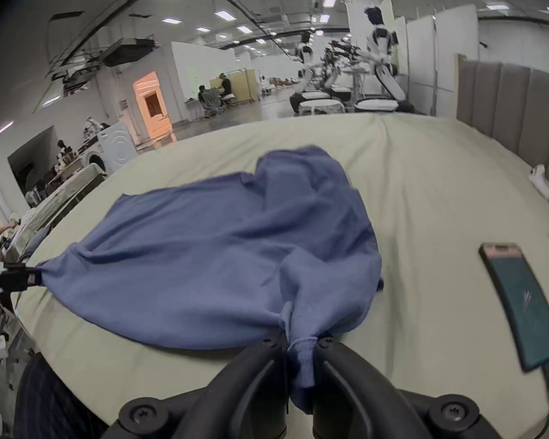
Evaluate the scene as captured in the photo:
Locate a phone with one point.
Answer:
(521, 302)

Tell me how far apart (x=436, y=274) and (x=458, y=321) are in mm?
56

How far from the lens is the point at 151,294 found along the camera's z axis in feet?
0.682

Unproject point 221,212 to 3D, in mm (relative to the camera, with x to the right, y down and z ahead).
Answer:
(-81, -12, 313)

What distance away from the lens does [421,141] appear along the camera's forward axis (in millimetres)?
472

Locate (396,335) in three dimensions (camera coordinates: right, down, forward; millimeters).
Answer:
(98, 93, 132)

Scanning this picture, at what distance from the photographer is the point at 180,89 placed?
19.065 feet

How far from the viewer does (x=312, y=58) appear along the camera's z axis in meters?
2.906

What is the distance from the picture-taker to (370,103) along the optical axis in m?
2.020

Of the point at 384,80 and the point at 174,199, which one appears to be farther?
the point at 384,80

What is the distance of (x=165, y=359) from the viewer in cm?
15.3

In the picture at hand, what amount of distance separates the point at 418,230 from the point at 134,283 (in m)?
0.369

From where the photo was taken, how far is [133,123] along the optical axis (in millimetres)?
6242

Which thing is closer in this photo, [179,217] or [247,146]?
[179,217]

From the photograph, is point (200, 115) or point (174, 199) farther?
point (200, 115)

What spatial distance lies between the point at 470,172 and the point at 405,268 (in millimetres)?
344

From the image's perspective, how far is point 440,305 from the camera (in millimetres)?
137

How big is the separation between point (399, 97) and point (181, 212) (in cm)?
267.6
